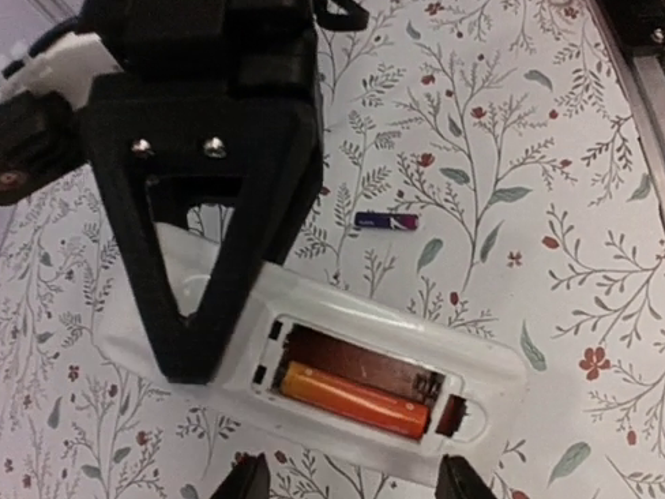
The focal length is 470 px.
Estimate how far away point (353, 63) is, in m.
0.403
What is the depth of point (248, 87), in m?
0.113
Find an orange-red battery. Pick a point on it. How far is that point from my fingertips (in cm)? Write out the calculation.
Where the fingertips would meet: at (353, 480), depth: about 9.3 cm
Orange-red battery: at (384, 411), depth: about 12.2 cm
Ahead = object depth - fingertip depth = 12.2 - 9.3 = 2.9 cm
Right of the fingertips: about 0.9 cm
Down from the fingertips: about -0.5 cm
Total distance = sqrt(ahead^2 + right^2 + down^2) = sqrt(2.9^2 + 0.9^2 + (-0.5)^2) = 3.1 cm
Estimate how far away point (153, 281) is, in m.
0.119
